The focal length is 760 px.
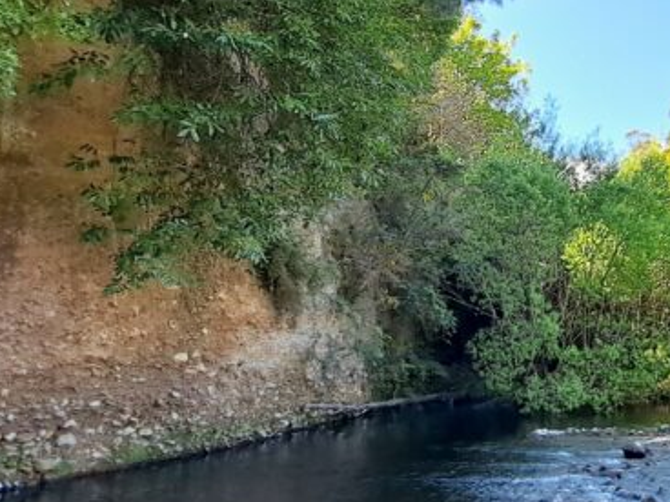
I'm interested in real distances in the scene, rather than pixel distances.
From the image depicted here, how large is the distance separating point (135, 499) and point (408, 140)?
1228 centimetres

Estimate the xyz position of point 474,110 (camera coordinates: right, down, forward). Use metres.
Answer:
(5.92, -5.88, 31.44)

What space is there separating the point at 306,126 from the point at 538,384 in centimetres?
959

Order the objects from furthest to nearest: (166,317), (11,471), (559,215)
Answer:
(559,215) > (166,317) > (11,471)

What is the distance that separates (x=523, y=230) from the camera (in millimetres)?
17735

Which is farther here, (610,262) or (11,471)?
(610,262)

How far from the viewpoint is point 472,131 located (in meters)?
29.4

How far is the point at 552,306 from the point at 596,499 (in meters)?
10.2

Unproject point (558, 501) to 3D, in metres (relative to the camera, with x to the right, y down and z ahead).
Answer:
(2.71, 3.05, 8.82)

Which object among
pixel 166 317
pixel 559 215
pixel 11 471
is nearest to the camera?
pixel 11 471

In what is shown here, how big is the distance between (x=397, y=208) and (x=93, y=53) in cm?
910

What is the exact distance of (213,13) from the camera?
11041 millimetres

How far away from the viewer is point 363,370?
19381 mm

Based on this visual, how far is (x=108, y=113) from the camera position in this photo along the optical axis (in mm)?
13504

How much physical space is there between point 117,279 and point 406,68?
6.40 m

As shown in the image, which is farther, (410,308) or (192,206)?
(410,308)

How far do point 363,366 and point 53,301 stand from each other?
829 centimetres

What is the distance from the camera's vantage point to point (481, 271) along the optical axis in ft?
60.8

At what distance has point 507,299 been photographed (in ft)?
59.6

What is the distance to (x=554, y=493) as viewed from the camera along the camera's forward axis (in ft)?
30.4

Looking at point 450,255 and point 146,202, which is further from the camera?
point 450,255

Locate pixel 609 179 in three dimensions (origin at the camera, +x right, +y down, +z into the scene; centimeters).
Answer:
(684, -182, 1806)

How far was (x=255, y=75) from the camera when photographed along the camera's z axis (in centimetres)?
1243
